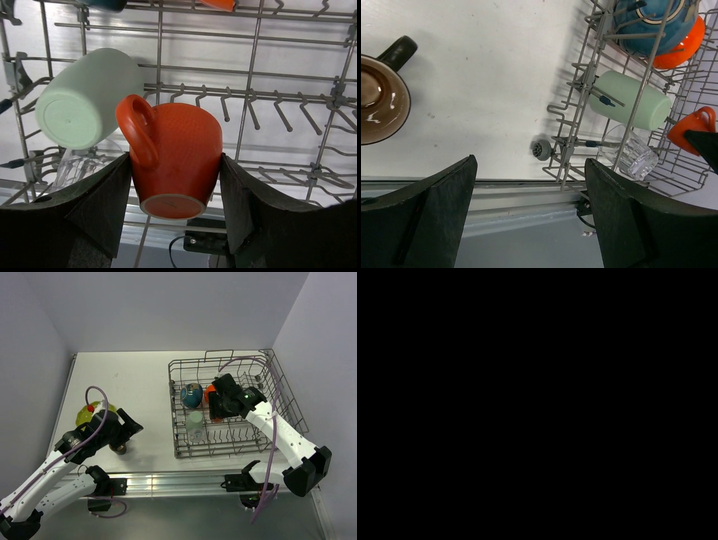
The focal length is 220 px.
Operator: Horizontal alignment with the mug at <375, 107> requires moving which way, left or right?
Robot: Left
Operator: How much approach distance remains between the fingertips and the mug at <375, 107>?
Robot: ~8.1 cm
